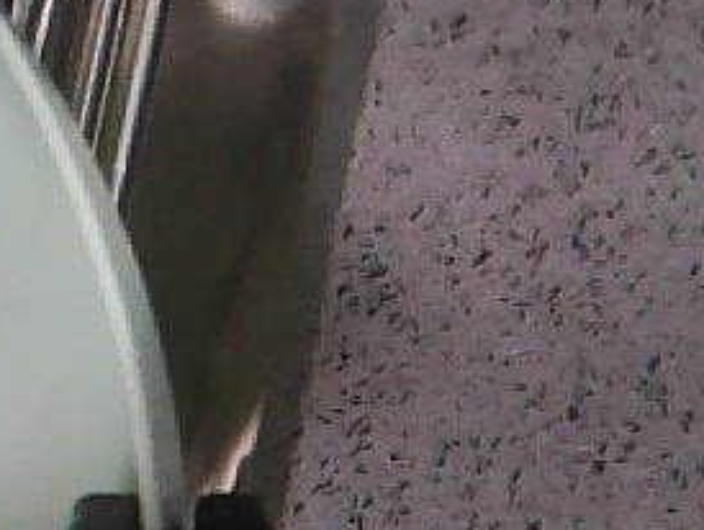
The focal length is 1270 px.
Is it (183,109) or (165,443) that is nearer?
(165,443)

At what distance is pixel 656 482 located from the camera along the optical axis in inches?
7.95

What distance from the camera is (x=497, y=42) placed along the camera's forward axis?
191mm

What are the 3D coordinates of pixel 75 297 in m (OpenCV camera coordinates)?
(-0.026, 0.003, 0.120)

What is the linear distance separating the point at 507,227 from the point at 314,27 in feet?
0.13

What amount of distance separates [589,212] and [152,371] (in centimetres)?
10.1

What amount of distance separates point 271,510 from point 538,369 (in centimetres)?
4.5

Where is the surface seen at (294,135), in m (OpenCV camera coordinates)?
(-0.008, -0.019, 0.187)

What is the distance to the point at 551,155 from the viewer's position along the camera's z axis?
0.639 feet

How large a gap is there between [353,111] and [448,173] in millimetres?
17

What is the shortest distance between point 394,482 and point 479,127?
0.05 meters

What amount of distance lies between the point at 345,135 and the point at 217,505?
0.274 ft

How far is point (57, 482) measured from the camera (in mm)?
120

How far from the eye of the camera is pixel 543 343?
0.19 metres

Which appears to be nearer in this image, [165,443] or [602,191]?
[165,443]

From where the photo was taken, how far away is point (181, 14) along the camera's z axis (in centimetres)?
20.7

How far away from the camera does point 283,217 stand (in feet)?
0.61

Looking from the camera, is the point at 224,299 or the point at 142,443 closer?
the point at 142,443

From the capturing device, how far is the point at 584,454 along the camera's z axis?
0.646ft

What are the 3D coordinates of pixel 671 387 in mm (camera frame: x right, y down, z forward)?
(48, 19, 203)

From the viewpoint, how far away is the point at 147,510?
106 millimetres
